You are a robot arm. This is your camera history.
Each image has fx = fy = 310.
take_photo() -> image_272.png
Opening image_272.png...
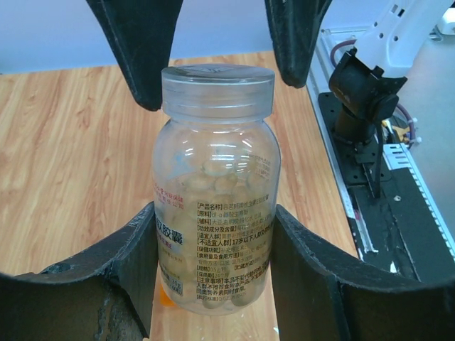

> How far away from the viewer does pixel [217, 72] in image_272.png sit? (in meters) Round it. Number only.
0.10
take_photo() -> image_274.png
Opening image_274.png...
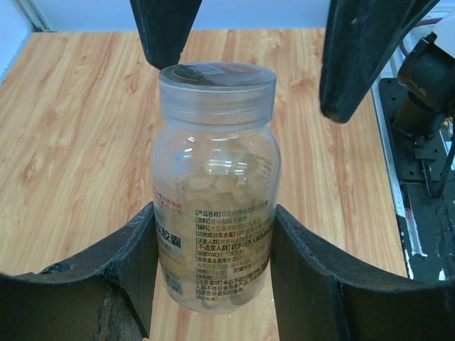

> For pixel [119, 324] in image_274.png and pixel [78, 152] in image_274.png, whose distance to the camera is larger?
pixel [78, 152] in image_274.png
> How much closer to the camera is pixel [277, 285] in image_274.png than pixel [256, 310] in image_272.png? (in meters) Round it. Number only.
0.26
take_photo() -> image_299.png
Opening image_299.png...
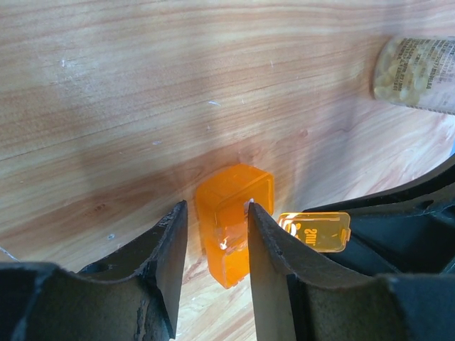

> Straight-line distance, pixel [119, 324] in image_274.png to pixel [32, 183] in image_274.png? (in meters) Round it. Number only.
0.49
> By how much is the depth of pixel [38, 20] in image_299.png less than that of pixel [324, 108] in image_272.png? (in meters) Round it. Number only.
0.47
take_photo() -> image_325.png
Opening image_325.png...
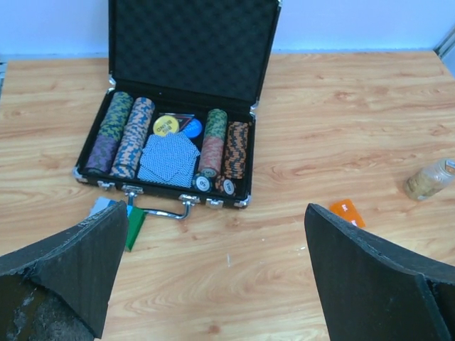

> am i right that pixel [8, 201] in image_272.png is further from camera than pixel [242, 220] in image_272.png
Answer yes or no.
Yes.
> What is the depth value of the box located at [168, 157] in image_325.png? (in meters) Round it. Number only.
0.55
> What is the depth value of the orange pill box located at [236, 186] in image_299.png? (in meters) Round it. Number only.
0.15
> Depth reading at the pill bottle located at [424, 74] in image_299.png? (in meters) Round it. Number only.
0.21
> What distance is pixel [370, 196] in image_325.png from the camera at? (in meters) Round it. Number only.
0.61
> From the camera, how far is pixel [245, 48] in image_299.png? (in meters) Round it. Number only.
0.14
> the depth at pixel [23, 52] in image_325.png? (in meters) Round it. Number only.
0.67
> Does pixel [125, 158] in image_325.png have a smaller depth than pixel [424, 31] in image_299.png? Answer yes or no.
No.
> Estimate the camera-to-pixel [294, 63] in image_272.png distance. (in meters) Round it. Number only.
0.10
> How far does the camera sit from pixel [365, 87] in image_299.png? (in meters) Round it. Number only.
0.24
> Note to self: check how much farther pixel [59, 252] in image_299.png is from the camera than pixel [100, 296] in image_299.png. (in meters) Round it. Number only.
0.07
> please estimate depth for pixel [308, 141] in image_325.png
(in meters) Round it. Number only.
0.65
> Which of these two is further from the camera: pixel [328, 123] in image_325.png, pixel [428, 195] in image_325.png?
pixel [328, 123] in image_325.png
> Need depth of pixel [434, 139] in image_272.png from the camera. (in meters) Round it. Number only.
0.52
